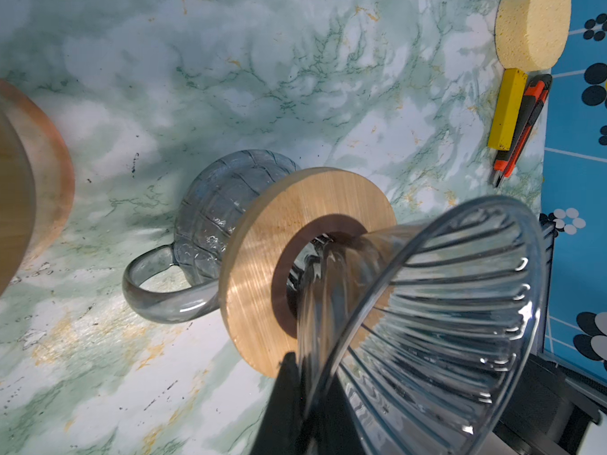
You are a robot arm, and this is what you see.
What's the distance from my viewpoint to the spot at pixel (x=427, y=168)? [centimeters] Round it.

about 33 cm

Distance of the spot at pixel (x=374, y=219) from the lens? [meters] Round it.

about 0.15 m

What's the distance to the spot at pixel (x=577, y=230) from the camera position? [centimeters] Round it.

about 52 cm

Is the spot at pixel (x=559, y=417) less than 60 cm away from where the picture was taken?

yes

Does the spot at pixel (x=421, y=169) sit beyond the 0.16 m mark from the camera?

yes

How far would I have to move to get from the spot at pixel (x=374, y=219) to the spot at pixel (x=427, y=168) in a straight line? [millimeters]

about 210 mm

